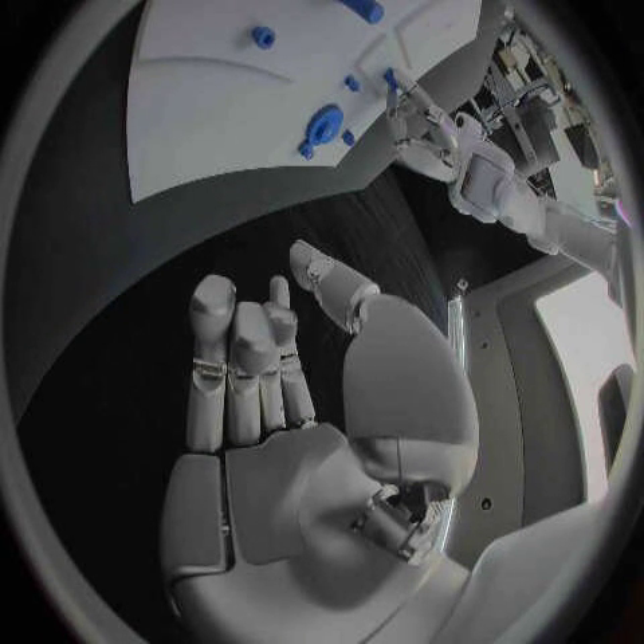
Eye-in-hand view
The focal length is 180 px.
* **estimated depth of the blue disc near (322, 128):** 8 in
* **depth to the spot at (274, 129):** 7 in
* **closer to camera (the spot at (231, 215) vs the spot at (193, 185)):** the spot at (193, 185)
* **spatial distance the spot at (455, 259) to the blue disc near (322, 128):** 120 in
